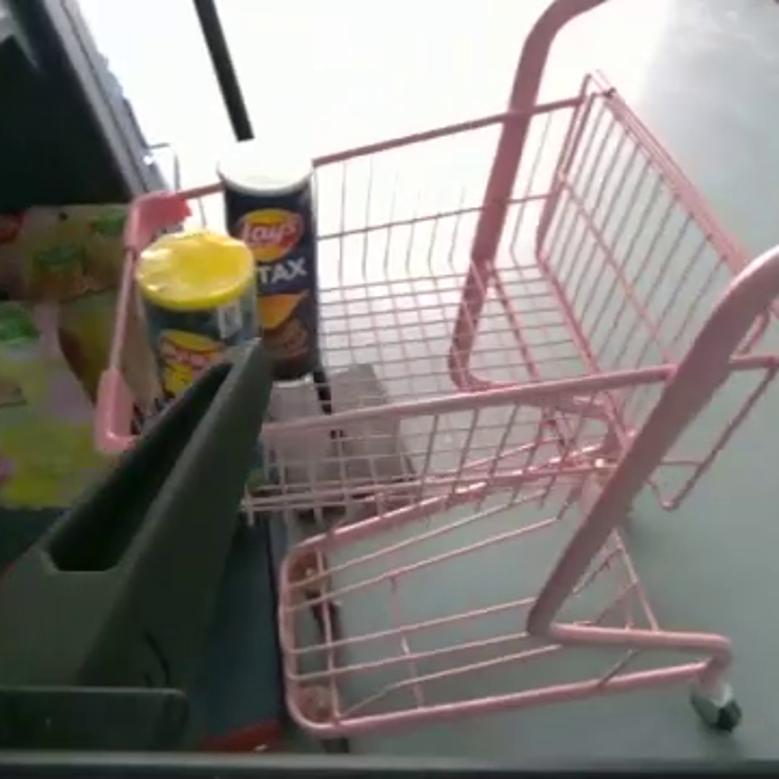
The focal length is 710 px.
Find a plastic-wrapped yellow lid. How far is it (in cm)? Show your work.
Position in the image: (195, 271)
Edges: (138, 281), (251, 260)
Size in pixels = sqrt((251 - 138)^2 + (281 - 260)^2) = 115 px
Real size: about 6.5 cm
Depth = focal length * real size / size in pixels = 710 * 6.5 / 115 = 40.1 cm
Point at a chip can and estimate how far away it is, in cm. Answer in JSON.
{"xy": [262, 172], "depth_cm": 52.2}
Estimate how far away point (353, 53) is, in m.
2.58
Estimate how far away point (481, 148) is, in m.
2.14
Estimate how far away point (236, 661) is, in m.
0.97
